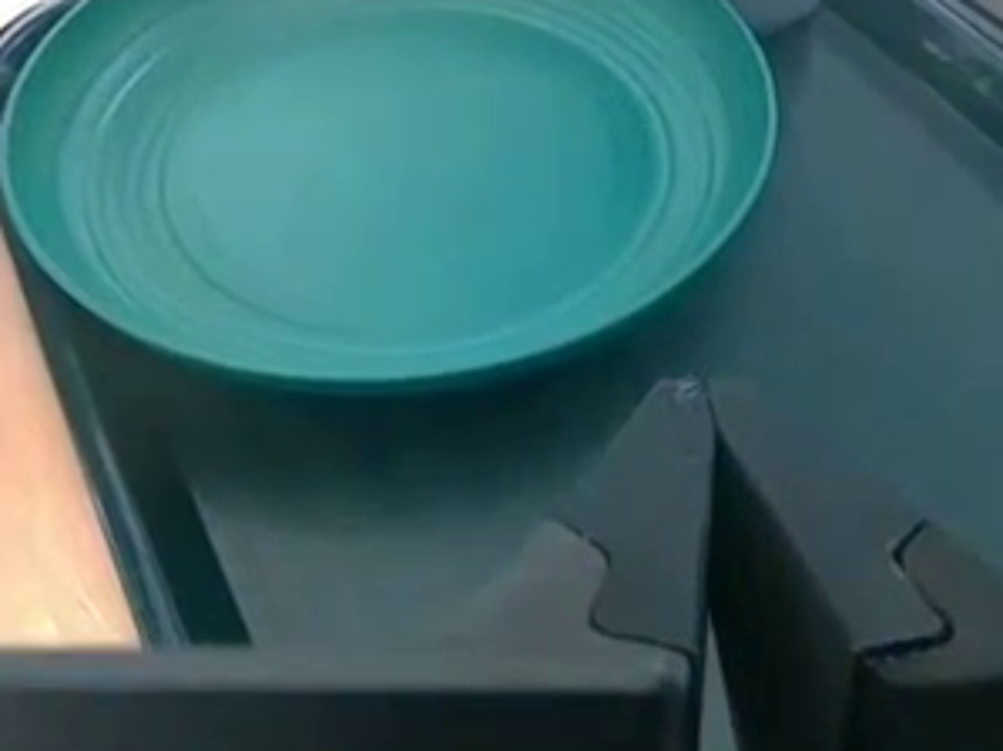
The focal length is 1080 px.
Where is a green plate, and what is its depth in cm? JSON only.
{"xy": [390, 139], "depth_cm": 39.3}
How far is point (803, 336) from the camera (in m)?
0.343
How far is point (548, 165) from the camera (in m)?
0.382
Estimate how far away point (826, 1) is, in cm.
46.8
